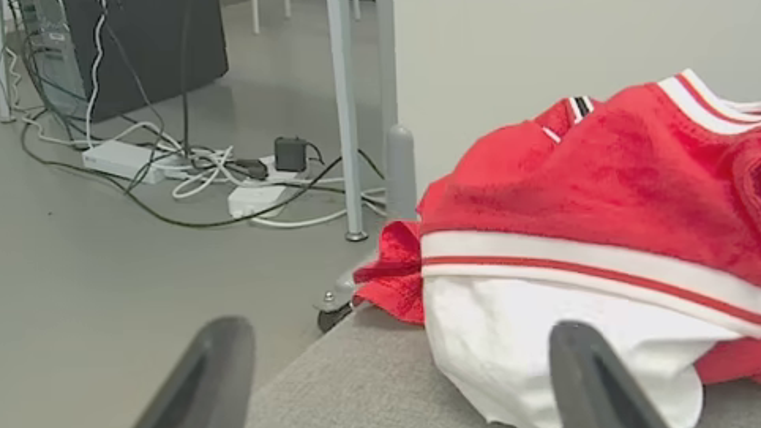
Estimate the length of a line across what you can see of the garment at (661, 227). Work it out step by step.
Physical size ≈ 12.2 cm
Endpoints: (631, 88), (699, 403)
Size in the image = √((699 − 631)² + (403 − 88)²) = 322 px
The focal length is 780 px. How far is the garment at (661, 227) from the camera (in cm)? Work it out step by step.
Distance = focal length × physical size / size in the image = 780 × 12.2 / 322 = 29.6 cm
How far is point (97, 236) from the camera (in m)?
1.440
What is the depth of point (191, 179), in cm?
167.1
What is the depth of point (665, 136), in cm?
28.1
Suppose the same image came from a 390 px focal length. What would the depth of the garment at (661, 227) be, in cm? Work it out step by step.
Distance = focal length × physical size / size in the image = 390 × 12.2 / 322 = 14.8 cm
